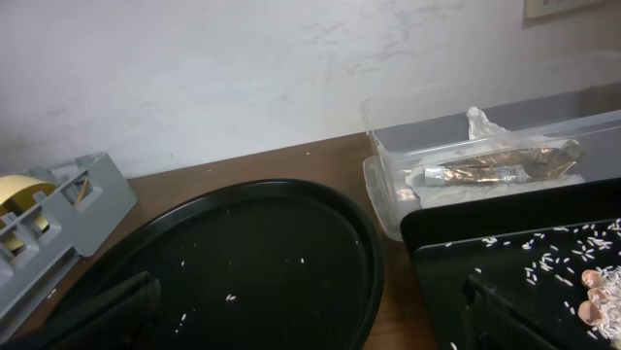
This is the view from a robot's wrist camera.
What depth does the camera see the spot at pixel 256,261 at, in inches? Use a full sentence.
From the lens, the spot at pixel 256,261 is about 14.2 in away.
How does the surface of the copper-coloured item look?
shiny and crinkled
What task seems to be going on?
moving small white grain-like pieces between trays
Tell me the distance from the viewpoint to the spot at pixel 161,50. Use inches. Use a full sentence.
The spot at pixel 161,50 lies at roughly 21.9 in from the camera.
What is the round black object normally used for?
holding or carrying things
